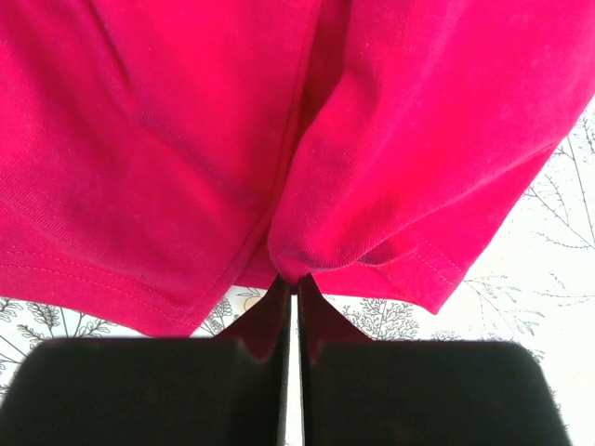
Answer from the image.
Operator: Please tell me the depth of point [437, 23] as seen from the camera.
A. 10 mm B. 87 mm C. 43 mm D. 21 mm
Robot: B
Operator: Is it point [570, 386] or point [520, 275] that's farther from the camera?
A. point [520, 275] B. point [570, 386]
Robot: B
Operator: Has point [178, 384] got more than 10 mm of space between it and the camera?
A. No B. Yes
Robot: B
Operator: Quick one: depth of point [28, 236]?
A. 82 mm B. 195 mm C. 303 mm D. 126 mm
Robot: D
